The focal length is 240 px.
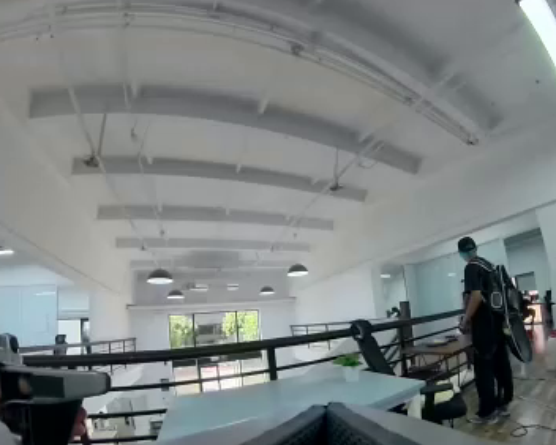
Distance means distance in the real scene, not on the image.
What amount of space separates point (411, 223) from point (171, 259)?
6.55m

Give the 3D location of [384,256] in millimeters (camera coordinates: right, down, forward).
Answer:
(2241, 656, 4679)

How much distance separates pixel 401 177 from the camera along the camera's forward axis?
445.8cm

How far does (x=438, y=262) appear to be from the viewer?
4866 millimetres

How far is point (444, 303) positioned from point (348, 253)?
8.998 feet

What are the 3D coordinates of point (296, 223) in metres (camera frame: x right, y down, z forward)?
(0.463, 0.014, 6.268)

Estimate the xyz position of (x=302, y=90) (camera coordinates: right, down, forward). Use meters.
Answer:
(0.243, -1.587, 2.824)

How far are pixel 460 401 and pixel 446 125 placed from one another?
320.7cm

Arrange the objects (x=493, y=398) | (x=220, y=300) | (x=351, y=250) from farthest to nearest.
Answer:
1. (x=220, y=300)
2. (x=351, y=250)
3. (x=493, y=398)

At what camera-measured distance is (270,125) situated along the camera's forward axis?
10.498ft

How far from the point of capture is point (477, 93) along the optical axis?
229.6cm

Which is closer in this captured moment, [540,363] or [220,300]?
[540,363]

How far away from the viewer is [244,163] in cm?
427.7

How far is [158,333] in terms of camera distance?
6.42 metres

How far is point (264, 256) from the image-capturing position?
23.721 feet

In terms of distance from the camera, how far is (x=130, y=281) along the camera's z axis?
23.244ft

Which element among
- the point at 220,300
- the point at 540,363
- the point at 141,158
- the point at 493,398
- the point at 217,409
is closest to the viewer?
the point at 217,409

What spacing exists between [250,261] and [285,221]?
199.2 cm

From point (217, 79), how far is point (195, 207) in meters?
3.38

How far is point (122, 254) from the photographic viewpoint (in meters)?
6.67

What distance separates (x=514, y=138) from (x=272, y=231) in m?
5.59

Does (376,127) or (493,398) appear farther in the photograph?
(376,127)

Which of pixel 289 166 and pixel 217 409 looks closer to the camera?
pixel 217 409
